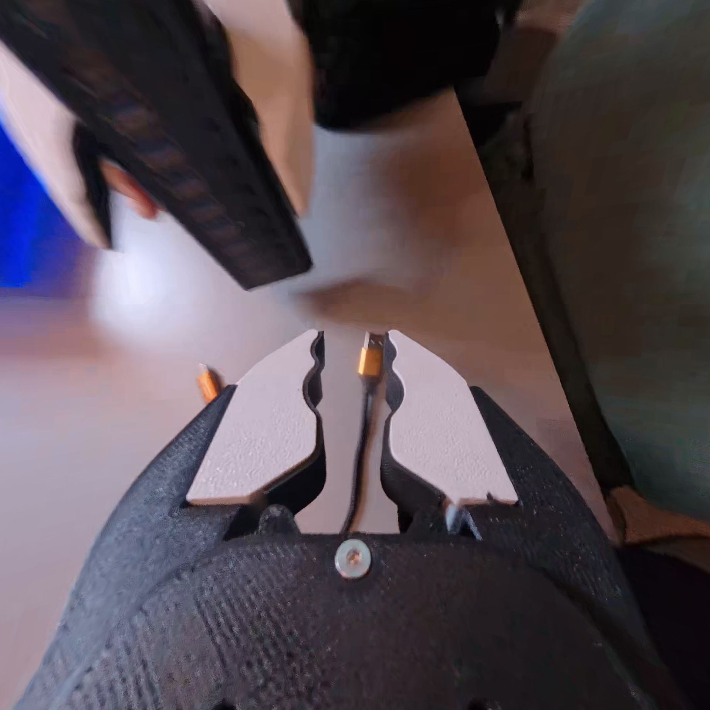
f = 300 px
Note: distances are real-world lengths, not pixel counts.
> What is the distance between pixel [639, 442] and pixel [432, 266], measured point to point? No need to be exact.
17 cm.
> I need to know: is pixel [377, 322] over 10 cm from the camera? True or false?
True.
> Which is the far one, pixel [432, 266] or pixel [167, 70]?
Pixel [432, 266].
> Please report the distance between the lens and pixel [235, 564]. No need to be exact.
5 cm.
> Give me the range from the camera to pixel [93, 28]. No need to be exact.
7 cm.
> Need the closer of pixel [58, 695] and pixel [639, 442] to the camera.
Pixel [58, 695].
